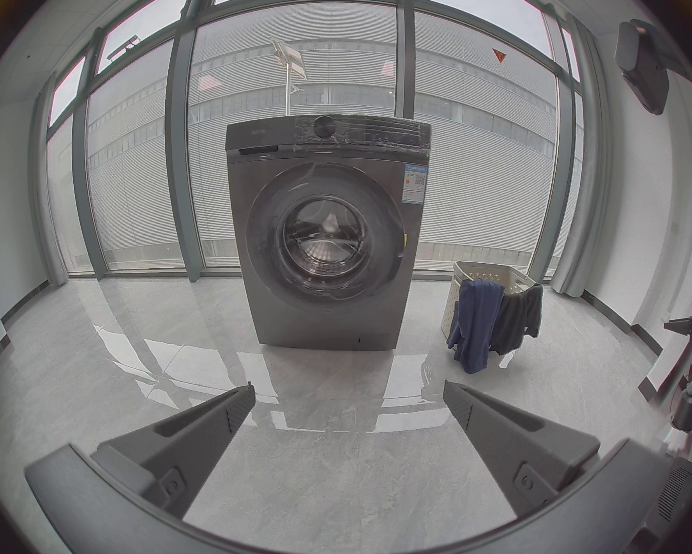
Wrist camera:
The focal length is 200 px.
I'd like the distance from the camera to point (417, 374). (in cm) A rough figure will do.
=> About 72 centimeters
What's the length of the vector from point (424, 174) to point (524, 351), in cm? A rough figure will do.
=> About 99 centimeters
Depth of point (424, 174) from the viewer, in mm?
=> About 522 millimeters
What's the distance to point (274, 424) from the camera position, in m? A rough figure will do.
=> About 0.52 meters
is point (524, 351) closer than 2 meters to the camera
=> Yes
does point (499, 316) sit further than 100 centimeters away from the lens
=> No
